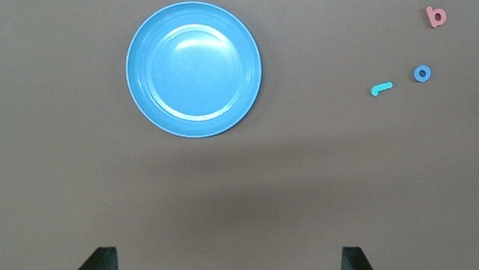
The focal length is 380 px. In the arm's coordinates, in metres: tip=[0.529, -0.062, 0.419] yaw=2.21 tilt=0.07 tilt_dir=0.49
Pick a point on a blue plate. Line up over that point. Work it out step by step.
Blue plate: at (194, 57)
Spot straight below the gripper: (251, 107)
Error right in the image: about -0.084 m
Error up in the image: about 0.078 m
Image right, in the arm's axes = (cos(yaw), sin(yaw)) = (cos(2.21), sin(2.21)) = (-0.597, 0.803)
Image up, in the arm's axes = (-sin(yaw), cos(yaw)) = (-0.803, -0.597)
Move = error right * image right + error up * image up = -0.084 * (-0.597, 0.803) + 0.078 * (-0.803, -0.597) = (-0.012, -0.114) m
New position = tip + move = (0.529, -0.062) + (-0.012, -0.114) = (0.517, -0.176) m
Distance to move = sqrt((-0.012)^2 + (-0.114)^2) = 0.115 m
Lined up before the move (within 0.02 m)? 0.115 >= 0.02, so no
